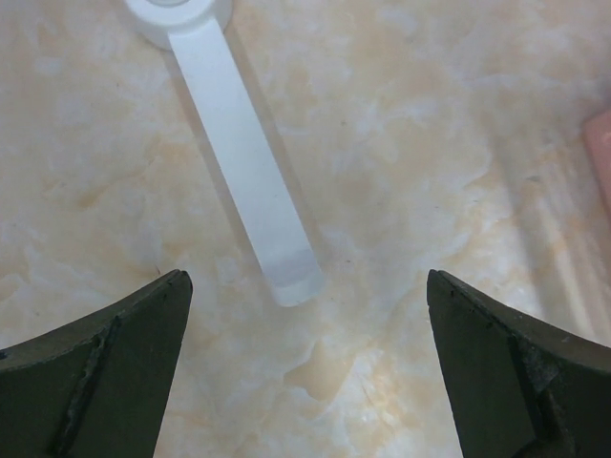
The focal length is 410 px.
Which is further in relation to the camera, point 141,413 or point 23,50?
point 23,50

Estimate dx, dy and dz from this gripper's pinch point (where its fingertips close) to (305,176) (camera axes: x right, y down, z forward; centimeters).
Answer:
(-0.1, -5.0, 9.1)

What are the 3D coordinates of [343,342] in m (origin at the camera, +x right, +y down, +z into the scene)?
(0.021, 0.064, 0.235)

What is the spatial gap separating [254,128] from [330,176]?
2.02 inches

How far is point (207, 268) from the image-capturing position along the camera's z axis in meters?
0.238

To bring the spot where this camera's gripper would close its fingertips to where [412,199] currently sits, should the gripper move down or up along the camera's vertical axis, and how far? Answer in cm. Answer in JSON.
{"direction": "up", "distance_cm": 3.6}

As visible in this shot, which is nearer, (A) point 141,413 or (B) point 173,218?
(A) point 141,413

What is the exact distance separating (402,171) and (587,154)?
0.109 meters

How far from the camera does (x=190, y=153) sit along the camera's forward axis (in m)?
0.242

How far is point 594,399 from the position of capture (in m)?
0.061

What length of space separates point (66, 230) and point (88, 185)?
0.029 m

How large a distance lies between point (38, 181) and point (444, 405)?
0.882 feet

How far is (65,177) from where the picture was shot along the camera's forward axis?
243 mm

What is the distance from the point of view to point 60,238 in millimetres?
241

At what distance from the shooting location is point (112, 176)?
9.54 inches

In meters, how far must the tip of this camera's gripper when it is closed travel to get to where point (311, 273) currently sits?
0.067

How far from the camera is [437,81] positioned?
0.793 feet

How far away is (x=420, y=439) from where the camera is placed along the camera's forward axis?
0.757 ft

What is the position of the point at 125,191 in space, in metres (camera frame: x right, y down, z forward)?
(-0.105, -0.022, 0.242)

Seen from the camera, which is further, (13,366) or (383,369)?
(383,369)

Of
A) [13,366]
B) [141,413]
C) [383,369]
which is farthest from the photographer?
[383,369]

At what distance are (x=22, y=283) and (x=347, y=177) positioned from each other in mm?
200

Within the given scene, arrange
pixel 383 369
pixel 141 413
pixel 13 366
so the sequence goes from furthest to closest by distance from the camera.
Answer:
pixel 383 369 → pixel 141 413 → pixel 13 366

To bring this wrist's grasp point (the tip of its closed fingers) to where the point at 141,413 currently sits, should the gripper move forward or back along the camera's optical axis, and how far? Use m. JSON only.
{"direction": "back", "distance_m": 0.043}

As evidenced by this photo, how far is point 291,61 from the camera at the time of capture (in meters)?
0.244

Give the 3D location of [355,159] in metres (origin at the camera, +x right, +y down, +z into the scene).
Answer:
(0.029, -0.040, 0.240)

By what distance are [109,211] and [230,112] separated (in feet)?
0.306
